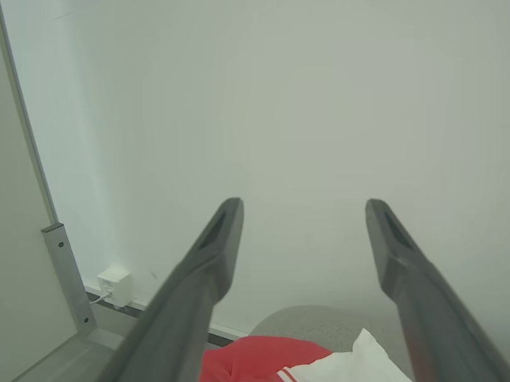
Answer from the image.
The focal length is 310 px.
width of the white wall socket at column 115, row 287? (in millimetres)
90 mm

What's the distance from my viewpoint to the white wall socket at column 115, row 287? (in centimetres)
83.4 cm

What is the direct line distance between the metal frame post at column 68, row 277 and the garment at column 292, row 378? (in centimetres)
66.2 cm

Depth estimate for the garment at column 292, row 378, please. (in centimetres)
31.2 cm

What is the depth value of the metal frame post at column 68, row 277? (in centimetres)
70.6 cm

